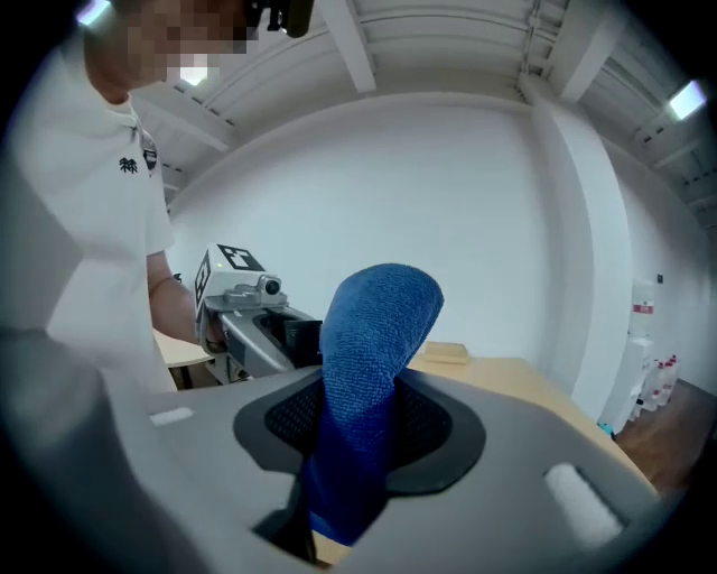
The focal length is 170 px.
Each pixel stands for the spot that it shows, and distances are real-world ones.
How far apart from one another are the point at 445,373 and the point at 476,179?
1.148 metres

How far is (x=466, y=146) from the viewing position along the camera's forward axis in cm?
83.9

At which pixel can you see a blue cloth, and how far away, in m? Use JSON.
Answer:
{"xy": [373, 370], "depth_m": 0.084}

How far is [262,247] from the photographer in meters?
1.281

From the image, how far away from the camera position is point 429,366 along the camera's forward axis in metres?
0.816

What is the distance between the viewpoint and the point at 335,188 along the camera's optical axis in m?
1.093

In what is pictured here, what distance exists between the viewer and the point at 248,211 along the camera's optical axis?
133.6 centimetres

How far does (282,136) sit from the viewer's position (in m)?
1.238

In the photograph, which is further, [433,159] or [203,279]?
[433,159]

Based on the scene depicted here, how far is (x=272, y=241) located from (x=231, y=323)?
133.8 centimetres

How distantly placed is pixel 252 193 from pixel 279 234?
60.8 cm

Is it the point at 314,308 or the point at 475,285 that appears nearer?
the point at 475,285

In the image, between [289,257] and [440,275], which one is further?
[289,257]

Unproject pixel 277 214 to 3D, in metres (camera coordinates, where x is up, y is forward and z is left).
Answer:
(0.565, 1.236, 0.671)

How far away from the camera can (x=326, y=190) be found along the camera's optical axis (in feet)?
3.646

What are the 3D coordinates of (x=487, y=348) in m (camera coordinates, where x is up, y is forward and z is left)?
(-0.388, 0.852, -0.778)

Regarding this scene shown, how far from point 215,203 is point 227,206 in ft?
1.083

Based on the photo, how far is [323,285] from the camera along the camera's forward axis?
44.59 inches
